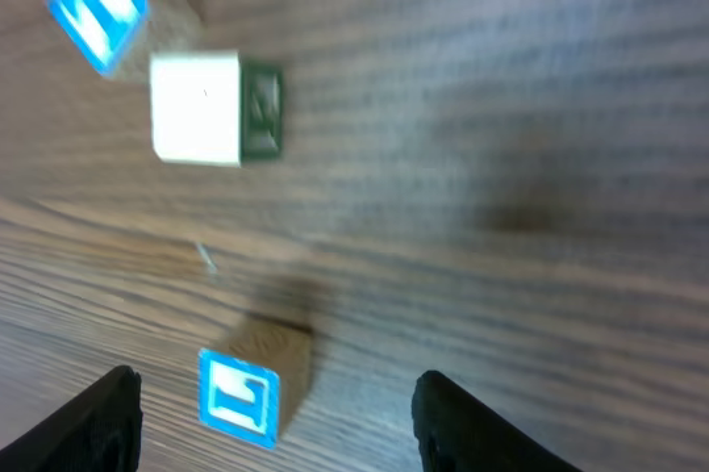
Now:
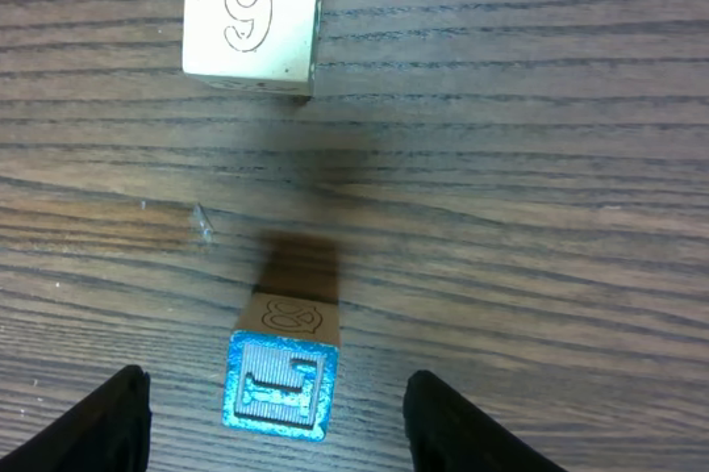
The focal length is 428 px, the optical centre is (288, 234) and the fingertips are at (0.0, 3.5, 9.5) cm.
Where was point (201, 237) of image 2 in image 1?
[207, 270]
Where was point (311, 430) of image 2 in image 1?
[264, 438]
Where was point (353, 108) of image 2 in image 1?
[314, 168]
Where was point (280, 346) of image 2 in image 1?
[237, 368]
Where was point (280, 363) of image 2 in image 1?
[238, 381]
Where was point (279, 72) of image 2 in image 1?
[219, 158]
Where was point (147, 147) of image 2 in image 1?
[168, 200]
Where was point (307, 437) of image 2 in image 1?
[262, 443]
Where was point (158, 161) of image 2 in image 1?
[175, 210]
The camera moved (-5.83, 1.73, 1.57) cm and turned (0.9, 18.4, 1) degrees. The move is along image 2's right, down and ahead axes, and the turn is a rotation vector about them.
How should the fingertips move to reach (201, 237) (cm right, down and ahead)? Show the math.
In image 1: (207, 270)
Lens distortion: small
Corrected for the turn = (207, 270) rotated by (-0.9, -18.4, -1) degrees = (50, 285)
Parallax in x = 50 - 201 = -151 px
Pixels from centre = 50 - 288 = -238 px
Depth = (focal length × move right - pixels from centre × move ahead) / parallax = (428 × (-5.83) - (-238) × 1.57) / (-151) = (-2495.24 - (-373.66)) / (-151) = -2121.58 / (-151) = 14.1 cm
Right of the camera = (x - centre x) × depth / focal length = (201 - 288) × 14.1 / 428 = -2.9 cm
Down from the camera = (y - centre y) × depth / focal length = (237 - 234) × 14.1 / 428 = 0.1 cm
From the fingertips = (right, down, depth) - fingertips = (-2.9, 0.1, 14.1) - (0.0, 3.5, 9.5) = (-2.9, -3.4, 4.6) cm
Between the fingers? no
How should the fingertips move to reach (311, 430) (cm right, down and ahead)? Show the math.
In image 1: (264, 438)
Lens distortion: small
Corrected for the turn = (264, 438) rotated by (-0.9, -18.4, -1) degrees = (122, 463)
Parallax in x = 122 - 311 = -189 px
Pixels from centre = 122 - 288 = -166 px
Depth = (focal length × move right - pixels from centre × move ahead) / parallax = (428 × (-5.83) - (-166) × 1.57) / (-189) = (-2495.24 - (-260.62)) / (-189) = -2234.62 / (-189) = 11.8 cm
Right of the camera = (x - centre x) × depth / focal length = (311 - 288) × 11.8 / 428 = 0.6 cm
Down from the camera = (y - centre y) × depth / focal length = (430 - 234) × 11.8 / 428 = 5.4 cm
From the fingertips = (right, down, depth) - fingertips = (0.6, 5.4, 11.8) - (0.0, 3.5, 9.5) = (0.6, 1.9, 2.3) cm
Between the fingers? no
